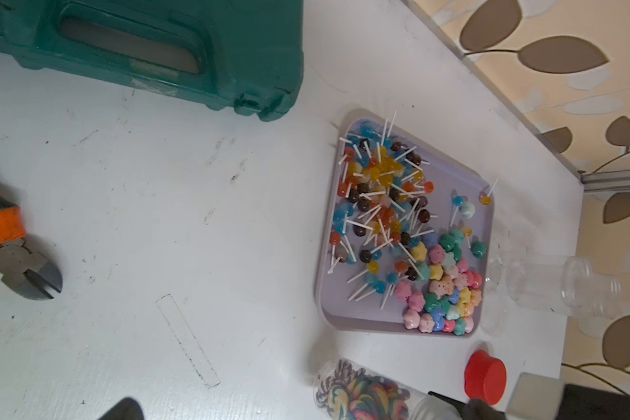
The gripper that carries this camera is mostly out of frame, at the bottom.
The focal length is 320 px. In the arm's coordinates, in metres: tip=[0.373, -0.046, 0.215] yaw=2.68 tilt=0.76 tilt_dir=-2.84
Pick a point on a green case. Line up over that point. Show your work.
Green case: at (95, 14)
Where the gripper would land: (165, 309)
Gap right in the image ≈ -0.051 m
Gap up in the image ≈ 0.185 m
Image right, in the arm's axes = (cos(yaw), sin(yaw)) = (cos(2.68), sin(2.68)) = (-0.895, 0.445)
Image up, in the arm's axes = (-sin(yaw), cos(yaw)) = (-0.445, -0.895)
Move = gap right × image right + gap up × image up = -0.051 × (-0.895, 0.445) + 0.185 × (-0.445, -0.895) = (-0.037, -0.188) m
Target = tip + move = (0.373, -0.046) + (-0.037, -0.188) = (0.336, -0.234) m
Distance to move = √((-0.037)² + (-0.188)²) = 0.192 m
Lined up already (within 0.02 m)? 0.192 ≥ 0.02, so no
